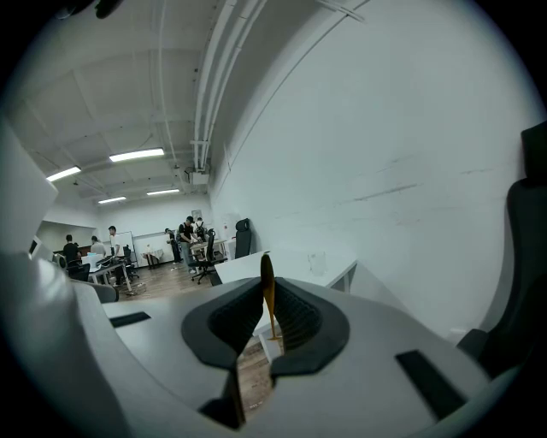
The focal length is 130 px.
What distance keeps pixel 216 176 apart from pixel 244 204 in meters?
2.26

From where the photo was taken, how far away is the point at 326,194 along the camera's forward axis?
0.73 meters

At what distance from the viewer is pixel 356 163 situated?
21.13 inches

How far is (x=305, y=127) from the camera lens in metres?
0.75

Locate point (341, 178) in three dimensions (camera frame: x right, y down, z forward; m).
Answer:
(0.367, -0.203, 0.625)

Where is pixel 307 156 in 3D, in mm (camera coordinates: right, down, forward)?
(229, -392, 791)

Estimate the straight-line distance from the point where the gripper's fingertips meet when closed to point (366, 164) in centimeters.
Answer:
66.1

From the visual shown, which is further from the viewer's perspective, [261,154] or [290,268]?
[261,154]

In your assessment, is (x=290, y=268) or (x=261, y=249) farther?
(x=261, y=249)

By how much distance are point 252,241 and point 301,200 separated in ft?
3.91

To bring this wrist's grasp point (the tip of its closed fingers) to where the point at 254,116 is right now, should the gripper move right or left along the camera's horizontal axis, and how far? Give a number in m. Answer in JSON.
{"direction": "left", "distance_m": 0.203}

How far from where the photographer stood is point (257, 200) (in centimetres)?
151.3

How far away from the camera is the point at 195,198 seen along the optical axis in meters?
5.05

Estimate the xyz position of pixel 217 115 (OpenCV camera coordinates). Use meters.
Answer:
(-1.213, -2.228, 2.310)

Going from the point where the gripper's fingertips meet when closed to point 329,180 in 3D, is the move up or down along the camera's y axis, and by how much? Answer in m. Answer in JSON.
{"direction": "up", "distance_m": 0.257}

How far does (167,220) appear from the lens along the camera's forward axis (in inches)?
179.53

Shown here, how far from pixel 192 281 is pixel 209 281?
500mm

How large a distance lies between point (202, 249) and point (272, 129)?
317.5cm

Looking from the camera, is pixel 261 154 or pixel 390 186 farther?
pixel 261 154

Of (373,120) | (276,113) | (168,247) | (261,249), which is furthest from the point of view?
(168,247)

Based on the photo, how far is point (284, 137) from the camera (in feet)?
3.09

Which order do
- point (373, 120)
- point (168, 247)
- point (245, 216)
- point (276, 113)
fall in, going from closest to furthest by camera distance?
1. point (373, 120)
2. point (276, 113)
3. point (245, 216)
4. point (168, 247)

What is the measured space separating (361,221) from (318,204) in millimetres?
284

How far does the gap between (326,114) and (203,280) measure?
11.769ft

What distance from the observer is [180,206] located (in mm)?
4817

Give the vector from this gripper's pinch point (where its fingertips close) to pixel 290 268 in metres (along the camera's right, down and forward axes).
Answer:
(0.111, 0.250, 0.617)

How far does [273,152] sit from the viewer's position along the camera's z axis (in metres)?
1.10
